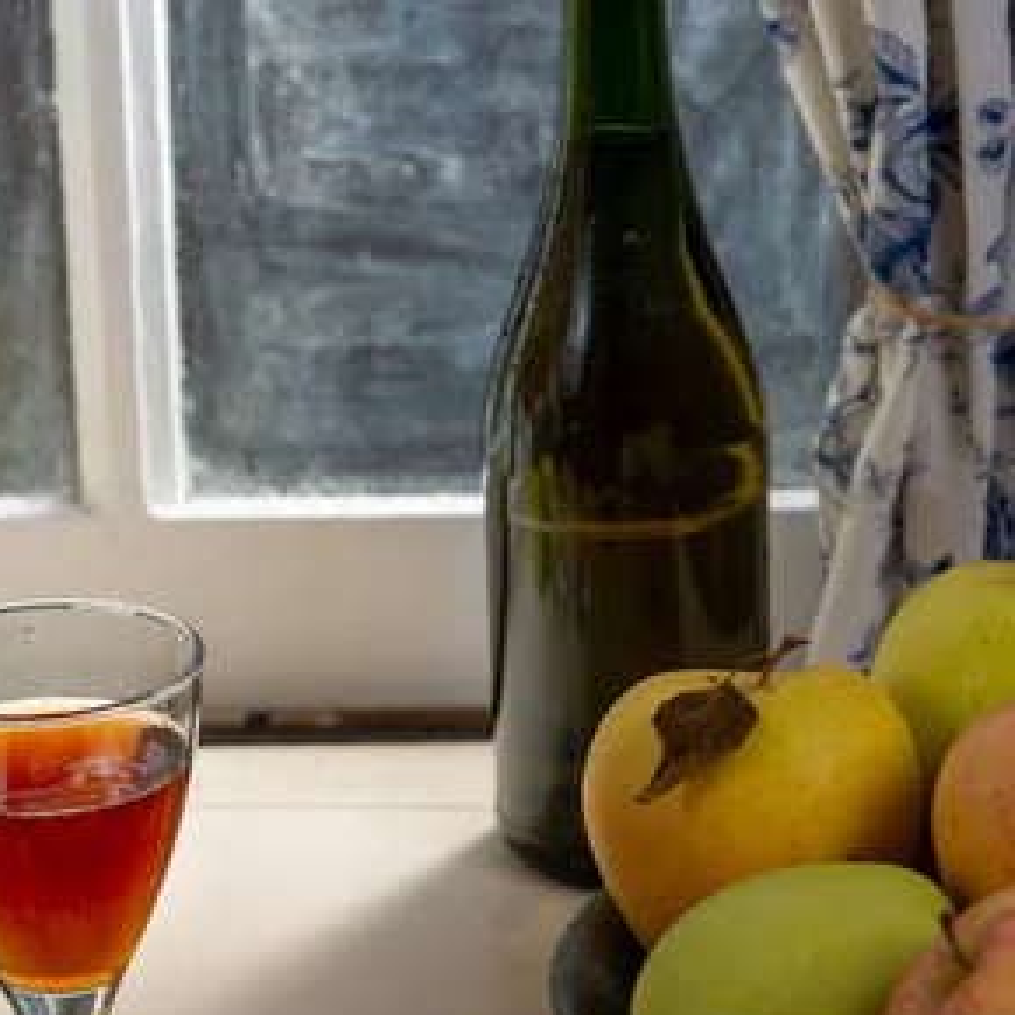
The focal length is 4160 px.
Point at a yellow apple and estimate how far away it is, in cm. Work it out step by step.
Location: (750, 789)
Endpoints: (586, 831), (911, 747)
Apparent span = sqrt((911 - 586)**2 + (831 - 747)**2) = 336 px
Physical span ~ 7.4 cm
Depth = focal length * physical span / apparent span = 4160 * 7.4 / 336 = 91.6 cm
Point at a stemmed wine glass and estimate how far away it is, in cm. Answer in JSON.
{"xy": [54, 880], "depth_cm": 92.5}
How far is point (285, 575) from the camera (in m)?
1.342
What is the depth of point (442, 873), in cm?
116.8
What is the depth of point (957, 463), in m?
1.154
